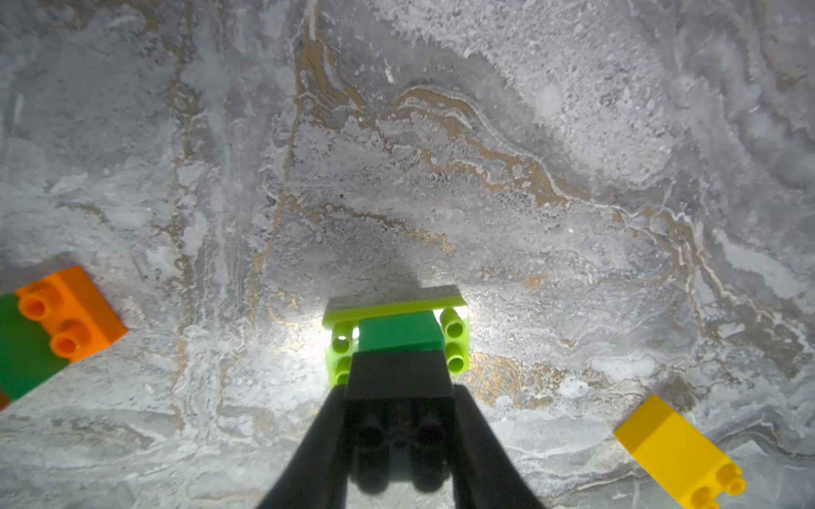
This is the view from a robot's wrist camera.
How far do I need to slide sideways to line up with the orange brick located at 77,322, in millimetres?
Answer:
left by 123 mm
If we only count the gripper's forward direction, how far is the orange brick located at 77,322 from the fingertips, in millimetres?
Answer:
roughly 21 mm
